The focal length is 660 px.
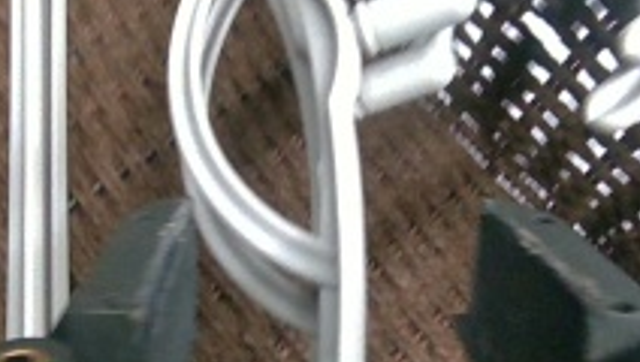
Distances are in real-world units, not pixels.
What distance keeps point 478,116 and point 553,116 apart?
0.033 m

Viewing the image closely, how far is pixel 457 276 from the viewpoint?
236 millimetres

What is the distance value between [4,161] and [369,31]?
0.137 meters

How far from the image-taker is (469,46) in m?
0.231

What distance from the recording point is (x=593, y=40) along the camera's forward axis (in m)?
0.193

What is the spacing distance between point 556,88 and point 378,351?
0.102m

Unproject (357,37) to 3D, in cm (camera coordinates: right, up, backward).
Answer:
(0.9, 3.4, -15.9)

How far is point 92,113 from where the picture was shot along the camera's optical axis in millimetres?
232

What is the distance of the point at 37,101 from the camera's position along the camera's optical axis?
22.8 cm

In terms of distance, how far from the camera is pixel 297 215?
23.5 centimetres

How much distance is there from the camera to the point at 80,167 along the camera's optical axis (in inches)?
8.78

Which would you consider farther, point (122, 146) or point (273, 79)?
point (273, 79)

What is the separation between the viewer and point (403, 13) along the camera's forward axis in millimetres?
159

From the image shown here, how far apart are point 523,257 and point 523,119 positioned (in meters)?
0.151

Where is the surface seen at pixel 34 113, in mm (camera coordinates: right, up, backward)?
(-101, 24, -225)

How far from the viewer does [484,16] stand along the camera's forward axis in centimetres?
21.8

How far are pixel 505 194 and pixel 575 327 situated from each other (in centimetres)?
18.2

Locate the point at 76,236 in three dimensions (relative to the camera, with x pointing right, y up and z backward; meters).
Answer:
(-0.081, -0.019, -0.213)

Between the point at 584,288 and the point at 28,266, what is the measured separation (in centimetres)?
17.8
